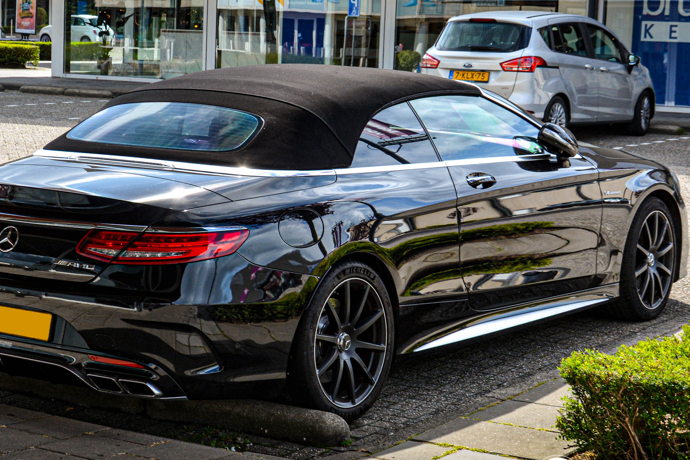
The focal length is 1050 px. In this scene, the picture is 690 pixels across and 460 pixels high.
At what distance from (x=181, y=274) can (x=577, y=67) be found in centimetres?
1188

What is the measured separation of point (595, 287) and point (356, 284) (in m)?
2.03

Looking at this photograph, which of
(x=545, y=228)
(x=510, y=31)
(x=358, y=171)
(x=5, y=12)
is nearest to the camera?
(x=358, y=171)

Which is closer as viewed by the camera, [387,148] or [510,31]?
[387,148]

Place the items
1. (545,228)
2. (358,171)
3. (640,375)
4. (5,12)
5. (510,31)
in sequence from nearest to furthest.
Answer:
(640,375) → (358,171) → (545,228) → (510,31) → (5,12)

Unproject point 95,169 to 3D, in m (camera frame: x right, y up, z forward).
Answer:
(-1.02, 0.25, 4.26)

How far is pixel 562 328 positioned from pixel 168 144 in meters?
2.78

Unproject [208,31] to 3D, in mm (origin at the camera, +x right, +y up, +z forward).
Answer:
(-3158, 4596, 24243)

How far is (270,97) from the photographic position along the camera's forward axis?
15.5ft

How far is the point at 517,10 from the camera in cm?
2124

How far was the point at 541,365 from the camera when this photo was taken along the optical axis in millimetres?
5403

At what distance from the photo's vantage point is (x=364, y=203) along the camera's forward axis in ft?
14.6

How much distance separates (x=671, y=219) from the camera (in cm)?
656

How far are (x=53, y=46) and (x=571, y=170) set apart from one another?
22227 mm

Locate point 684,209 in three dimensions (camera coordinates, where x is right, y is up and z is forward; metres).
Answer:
(2.07, 0.13, 6.55)

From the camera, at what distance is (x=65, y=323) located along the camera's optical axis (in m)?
3.89

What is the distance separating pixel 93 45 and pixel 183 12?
2.50 m

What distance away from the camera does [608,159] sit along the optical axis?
20.4 feet

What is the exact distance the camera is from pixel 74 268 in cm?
386

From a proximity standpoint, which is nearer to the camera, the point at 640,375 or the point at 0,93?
the point at 640,375

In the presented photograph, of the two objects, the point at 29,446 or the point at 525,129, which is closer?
the point at 29,446

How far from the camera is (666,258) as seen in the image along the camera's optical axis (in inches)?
257

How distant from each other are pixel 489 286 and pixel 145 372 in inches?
75.9
